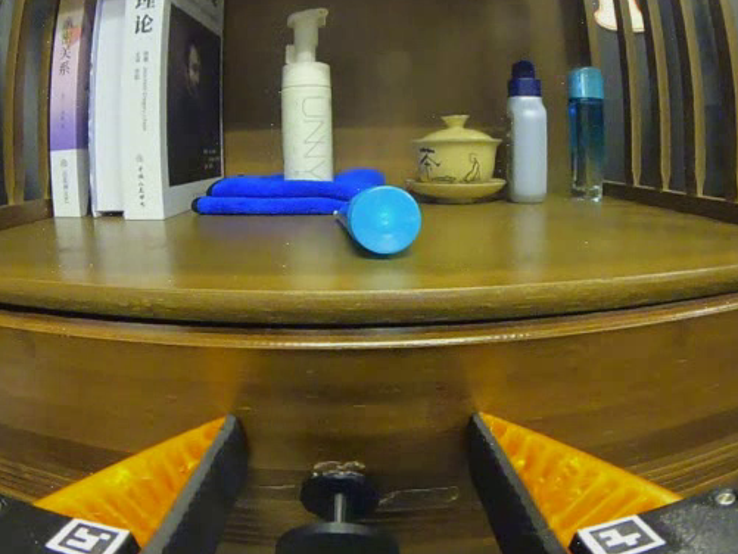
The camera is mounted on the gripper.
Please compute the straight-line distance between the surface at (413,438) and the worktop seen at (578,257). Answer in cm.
Roughly 11.4 cm.

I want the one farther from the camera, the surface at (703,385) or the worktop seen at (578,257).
The worktop seen at (578,257).

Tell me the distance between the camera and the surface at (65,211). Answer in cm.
Roughly 35.3 cm.

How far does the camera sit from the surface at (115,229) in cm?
Roughly 29.2 cm.

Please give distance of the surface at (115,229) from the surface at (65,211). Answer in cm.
Roughly 11.2 cm.

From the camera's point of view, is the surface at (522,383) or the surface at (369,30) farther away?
The surface at (369,30).

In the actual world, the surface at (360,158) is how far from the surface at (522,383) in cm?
Roughly 39.1 cm.

